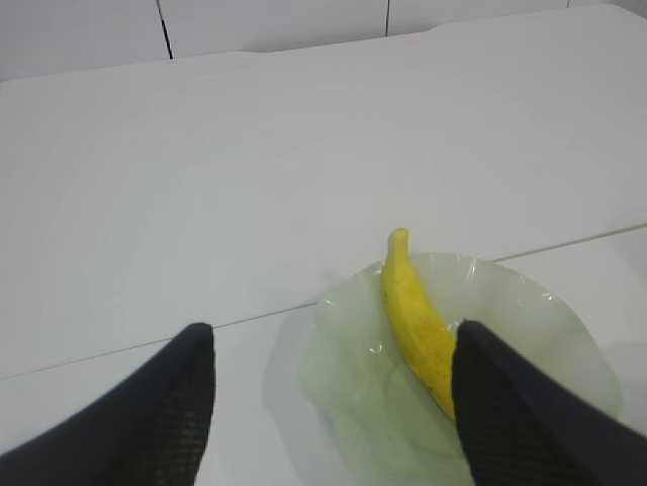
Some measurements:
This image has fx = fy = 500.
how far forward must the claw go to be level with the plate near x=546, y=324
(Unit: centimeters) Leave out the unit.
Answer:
24.1
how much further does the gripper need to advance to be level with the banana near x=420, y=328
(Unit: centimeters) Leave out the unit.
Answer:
24.0
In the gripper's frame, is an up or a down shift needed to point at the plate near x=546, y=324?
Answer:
down
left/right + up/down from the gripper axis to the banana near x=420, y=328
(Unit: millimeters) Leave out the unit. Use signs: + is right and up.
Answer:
(72, -145)
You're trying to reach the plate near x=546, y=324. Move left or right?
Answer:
right
